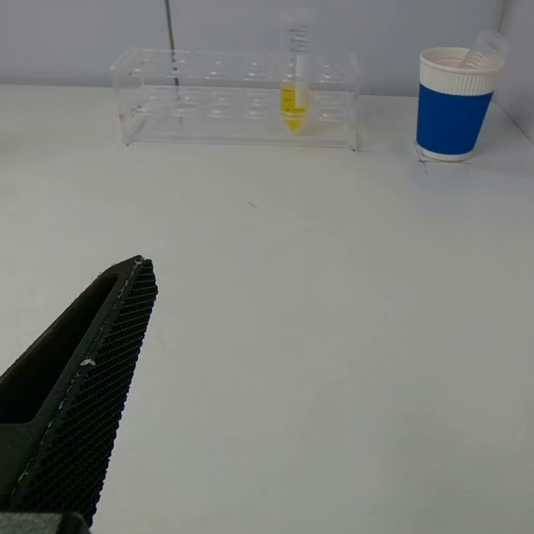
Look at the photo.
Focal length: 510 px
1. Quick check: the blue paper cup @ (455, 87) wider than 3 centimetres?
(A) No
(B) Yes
B
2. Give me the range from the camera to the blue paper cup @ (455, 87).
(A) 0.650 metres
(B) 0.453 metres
B
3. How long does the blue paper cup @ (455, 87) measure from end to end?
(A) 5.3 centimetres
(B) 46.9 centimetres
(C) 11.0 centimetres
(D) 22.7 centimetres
C
